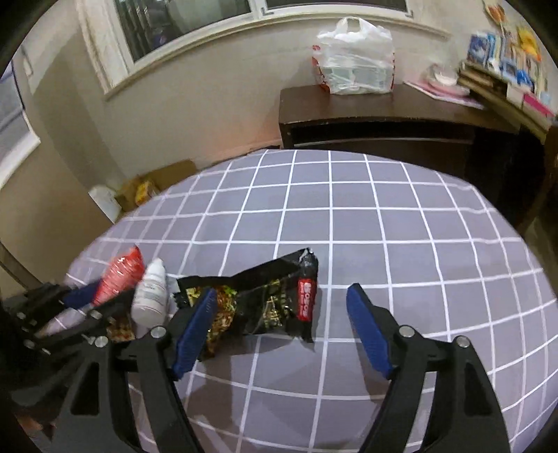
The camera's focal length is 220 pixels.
distance camera to pixel 290,194: 192 mm
depth reading for pixel 235,115: 827 mm
how much farther pixel 277,135 is than pixel 330,160: 689 mm
pixel 276,325 range from camera: 108 mm
farther of pixel 378,141 and pixel 218,270: pixel 378,141
line length pixel 330,160 to pixel 218,270: 157 mm
